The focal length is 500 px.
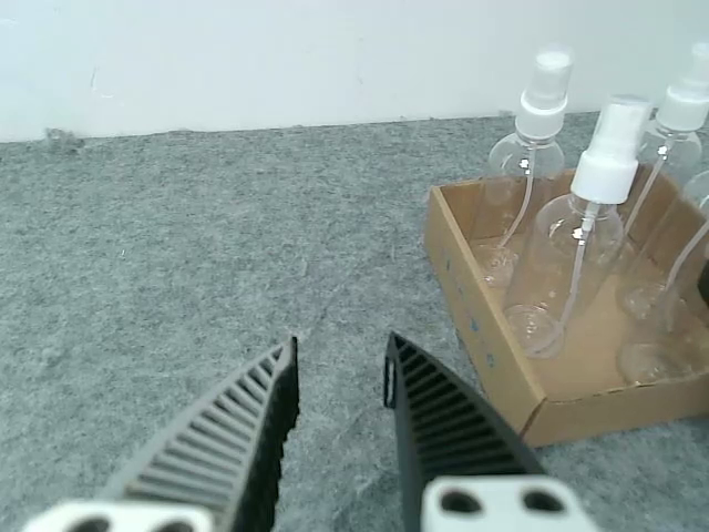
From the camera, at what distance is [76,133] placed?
1.637ft

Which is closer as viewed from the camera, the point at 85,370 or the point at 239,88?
the point at 85,370

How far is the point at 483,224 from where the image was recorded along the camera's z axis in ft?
1.141

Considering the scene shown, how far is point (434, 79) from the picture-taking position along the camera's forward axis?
0.491 meters

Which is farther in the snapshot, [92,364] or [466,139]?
[466,139]

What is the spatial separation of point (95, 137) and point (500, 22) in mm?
406

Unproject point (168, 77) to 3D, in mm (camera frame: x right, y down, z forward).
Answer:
(-174, -183, 472)

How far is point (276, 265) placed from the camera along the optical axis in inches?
14.37

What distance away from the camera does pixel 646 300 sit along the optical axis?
34.2 centimetres

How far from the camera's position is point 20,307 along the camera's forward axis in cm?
34.1

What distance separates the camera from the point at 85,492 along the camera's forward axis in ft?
0.876

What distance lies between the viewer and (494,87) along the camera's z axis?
1.643 feet

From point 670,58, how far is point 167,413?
1.803 ft

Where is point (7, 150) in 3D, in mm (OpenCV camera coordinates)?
(-324, -113, 467)

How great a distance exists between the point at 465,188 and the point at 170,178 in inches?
10.03

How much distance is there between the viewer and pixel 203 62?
0.467m

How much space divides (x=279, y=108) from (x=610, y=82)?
1.097ft

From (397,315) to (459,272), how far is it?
5.2cm

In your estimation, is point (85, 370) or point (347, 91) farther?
point (347, 91)

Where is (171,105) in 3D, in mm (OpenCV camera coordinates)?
(-178, -161, 490)

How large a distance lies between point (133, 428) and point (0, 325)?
0.426 ft
